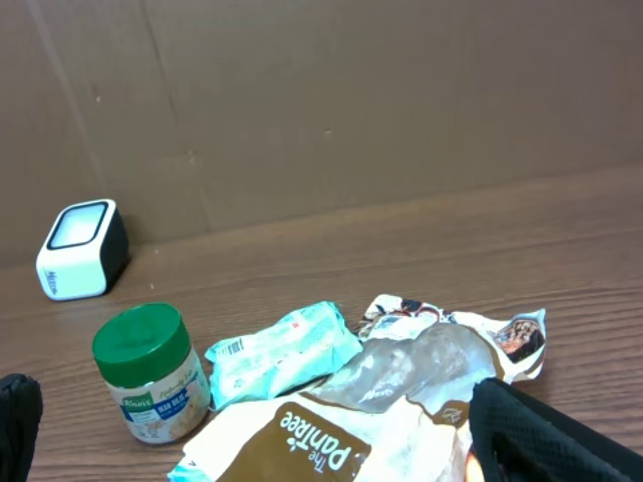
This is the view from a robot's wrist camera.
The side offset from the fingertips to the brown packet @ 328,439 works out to 1.4 in to the right.
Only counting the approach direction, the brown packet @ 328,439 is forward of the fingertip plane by 3.8 in.
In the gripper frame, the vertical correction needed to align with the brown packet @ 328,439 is 4.9 in down.
